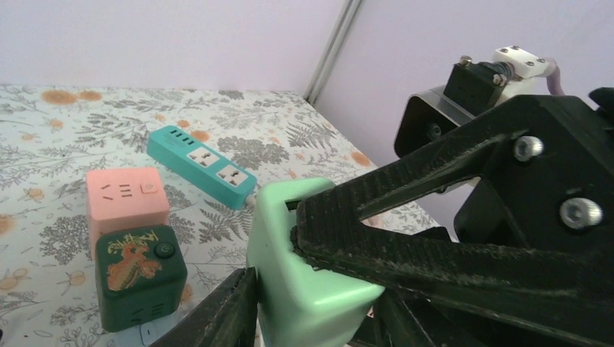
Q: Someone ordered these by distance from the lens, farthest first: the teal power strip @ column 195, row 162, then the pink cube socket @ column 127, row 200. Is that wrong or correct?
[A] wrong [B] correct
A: B
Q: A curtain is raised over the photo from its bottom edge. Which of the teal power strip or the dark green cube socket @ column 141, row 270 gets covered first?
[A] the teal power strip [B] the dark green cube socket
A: B
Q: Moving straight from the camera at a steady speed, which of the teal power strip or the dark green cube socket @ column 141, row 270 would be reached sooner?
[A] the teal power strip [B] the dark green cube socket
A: B
